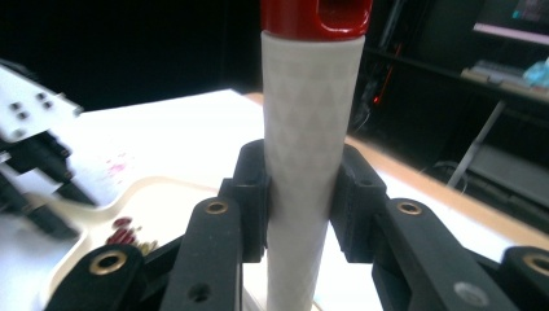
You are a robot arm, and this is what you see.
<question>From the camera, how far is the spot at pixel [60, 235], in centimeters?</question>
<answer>24.8 centimetres.</answer>
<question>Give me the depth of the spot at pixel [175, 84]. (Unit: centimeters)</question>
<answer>134.3 centimetres.</answer>
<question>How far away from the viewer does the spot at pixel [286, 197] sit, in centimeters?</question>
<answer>8.6 centimetres.</answer>
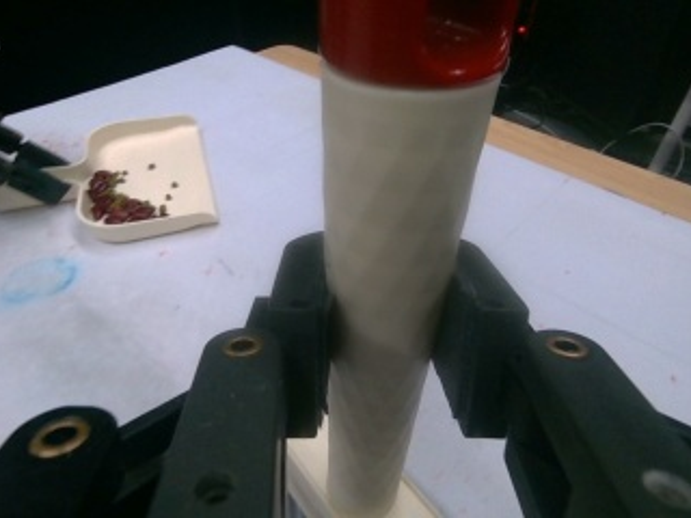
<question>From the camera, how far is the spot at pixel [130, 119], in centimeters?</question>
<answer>46.7 centimetres.</answer>
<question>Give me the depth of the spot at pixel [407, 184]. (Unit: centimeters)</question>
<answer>6.9 centimetres.</answer>
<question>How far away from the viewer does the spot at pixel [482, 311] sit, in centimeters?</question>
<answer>7.5 centimetres.</answer>
